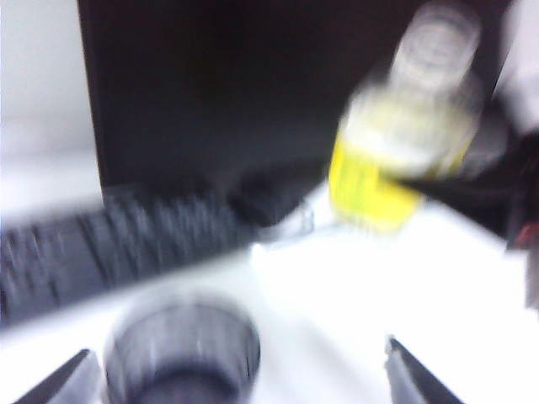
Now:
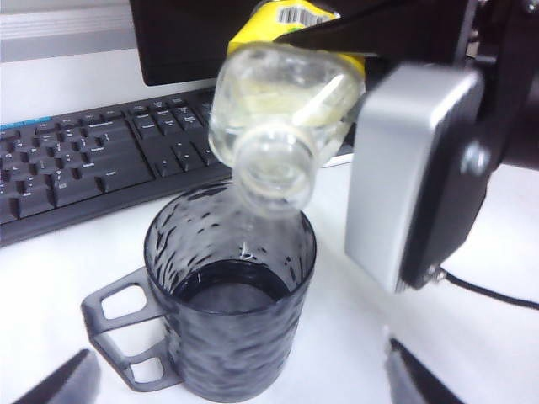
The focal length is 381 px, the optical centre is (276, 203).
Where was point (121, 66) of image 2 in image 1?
[76, 170]
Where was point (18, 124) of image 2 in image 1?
out of view
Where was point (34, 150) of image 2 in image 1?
out of view
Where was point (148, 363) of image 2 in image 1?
out of view
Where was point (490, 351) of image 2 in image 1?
out of view
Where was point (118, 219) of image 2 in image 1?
[69, 321]
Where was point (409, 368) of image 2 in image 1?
on the gripper
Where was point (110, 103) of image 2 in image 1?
[63, 203]
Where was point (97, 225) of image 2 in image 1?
[48, 328]
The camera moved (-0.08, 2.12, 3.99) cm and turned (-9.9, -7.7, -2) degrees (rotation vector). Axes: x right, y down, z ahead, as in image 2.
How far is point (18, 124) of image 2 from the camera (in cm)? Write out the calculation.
Same point in image 1: out of view, so can't triangulate
Estimated depth: about 34.9 cm
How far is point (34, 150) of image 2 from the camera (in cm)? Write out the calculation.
Same point in image 1: out of view, so can't triangulate
Estimated depth: about 31.9 cm
